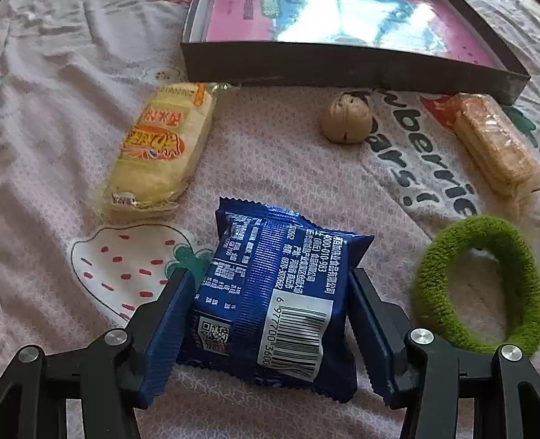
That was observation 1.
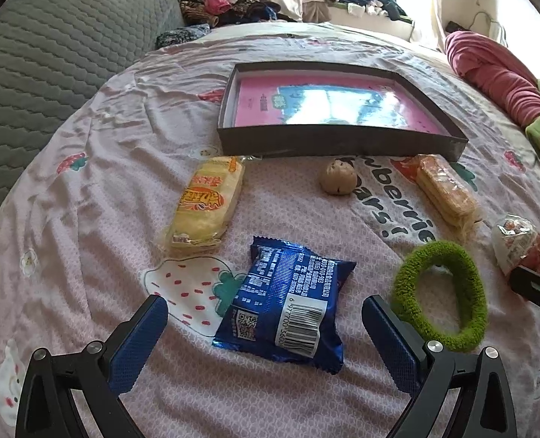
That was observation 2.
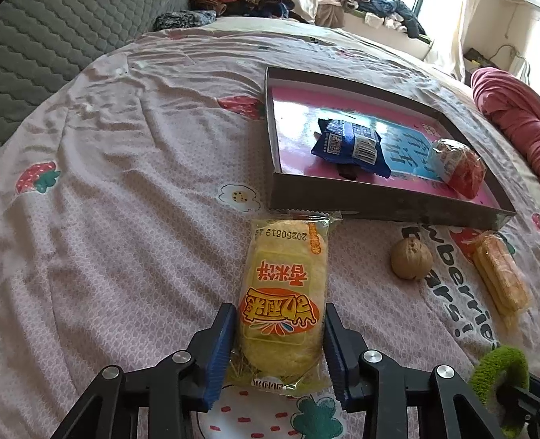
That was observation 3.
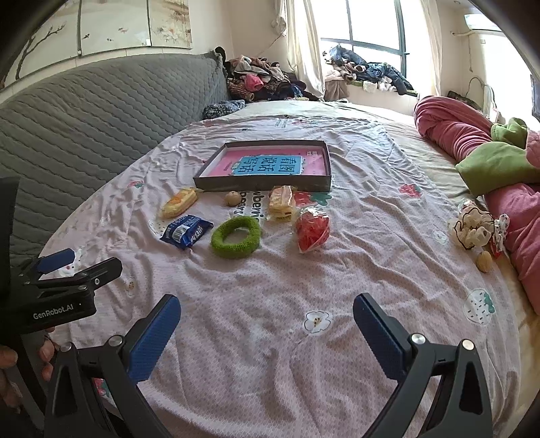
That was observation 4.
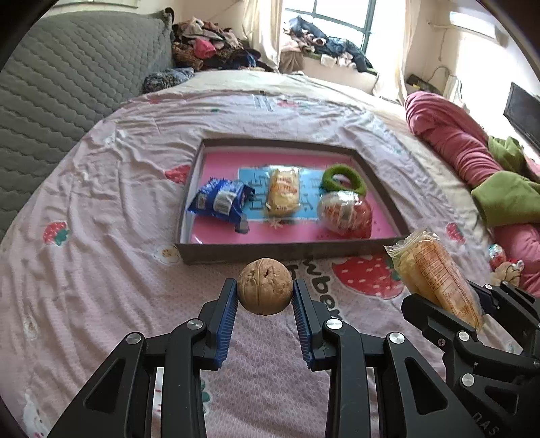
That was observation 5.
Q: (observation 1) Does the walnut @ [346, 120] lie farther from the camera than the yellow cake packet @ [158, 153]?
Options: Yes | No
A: Yes
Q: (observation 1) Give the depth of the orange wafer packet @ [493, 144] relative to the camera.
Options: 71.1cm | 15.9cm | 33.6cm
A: 15.9cm
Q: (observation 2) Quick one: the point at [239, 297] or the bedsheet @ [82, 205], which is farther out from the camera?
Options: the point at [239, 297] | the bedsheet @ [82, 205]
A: the bedsheet @ [82, 205]
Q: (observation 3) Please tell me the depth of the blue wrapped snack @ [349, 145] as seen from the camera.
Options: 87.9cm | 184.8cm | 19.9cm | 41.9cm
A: 19.9cm
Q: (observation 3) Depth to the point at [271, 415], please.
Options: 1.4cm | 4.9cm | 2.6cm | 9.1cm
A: 9.1cm
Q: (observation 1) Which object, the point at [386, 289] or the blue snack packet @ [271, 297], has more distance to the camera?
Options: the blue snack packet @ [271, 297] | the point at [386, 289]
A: the point at [386, 289]
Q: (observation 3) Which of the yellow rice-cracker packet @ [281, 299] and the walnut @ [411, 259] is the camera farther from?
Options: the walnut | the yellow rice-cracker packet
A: the walnut
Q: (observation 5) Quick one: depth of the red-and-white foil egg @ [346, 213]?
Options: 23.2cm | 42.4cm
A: 23.2cm
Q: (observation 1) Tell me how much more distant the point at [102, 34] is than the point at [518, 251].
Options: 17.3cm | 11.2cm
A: 11.2cm
